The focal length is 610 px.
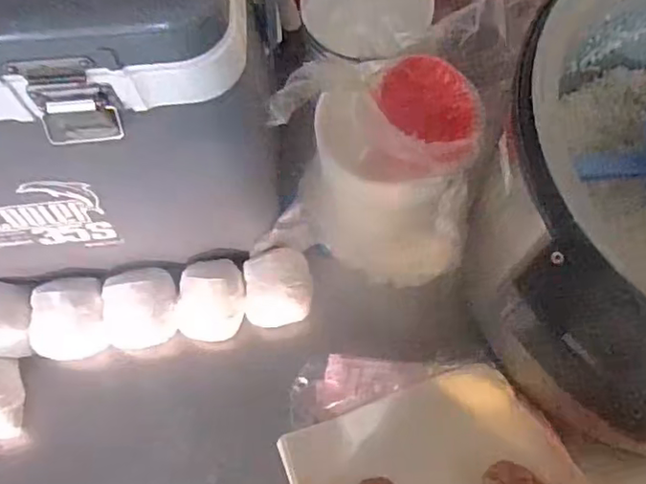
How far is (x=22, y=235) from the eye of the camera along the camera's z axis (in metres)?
0.565

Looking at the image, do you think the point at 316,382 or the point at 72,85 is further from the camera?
the point at 316,382

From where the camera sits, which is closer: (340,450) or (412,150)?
(412,150)

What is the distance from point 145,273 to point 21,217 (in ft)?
0.436

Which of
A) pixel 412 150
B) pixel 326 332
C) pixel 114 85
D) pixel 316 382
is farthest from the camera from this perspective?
pixel 326 332

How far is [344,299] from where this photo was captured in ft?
2.266

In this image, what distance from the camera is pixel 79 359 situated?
66.4 cm

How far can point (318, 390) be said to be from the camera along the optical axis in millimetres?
610

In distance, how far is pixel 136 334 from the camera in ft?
2.170

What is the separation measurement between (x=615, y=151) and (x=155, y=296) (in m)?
0.474

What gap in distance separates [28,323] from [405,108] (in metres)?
0.430

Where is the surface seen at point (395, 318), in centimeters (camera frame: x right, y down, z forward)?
(8.6, 8.8, 69.4)

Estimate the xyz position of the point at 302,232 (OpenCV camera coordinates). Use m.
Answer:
(-0.018, -0.009, 0.616)

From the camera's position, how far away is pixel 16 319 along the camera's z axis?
0.633 metres

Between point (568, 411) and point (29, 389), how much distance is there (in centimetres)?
54.3

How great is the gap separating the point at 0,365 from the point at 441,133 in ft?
1.552

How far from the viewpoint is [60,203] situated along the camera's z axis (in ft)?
1.731

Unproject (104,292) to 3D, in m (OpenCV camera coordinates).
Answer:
(-0.219, 0.051, 0.647)

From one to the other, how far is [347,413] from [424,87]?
0.329 meters

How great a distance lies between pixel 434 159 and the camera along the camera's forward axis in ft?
1.523

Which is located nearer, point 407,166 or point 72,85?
point 72,85

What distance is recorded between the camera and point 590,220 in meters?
0.528

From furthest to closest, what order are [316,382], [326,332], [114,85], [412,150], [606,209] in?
1. [326,332]
2. [316,382]
3. [606,209]
4. [412,150]
5. [114,85]
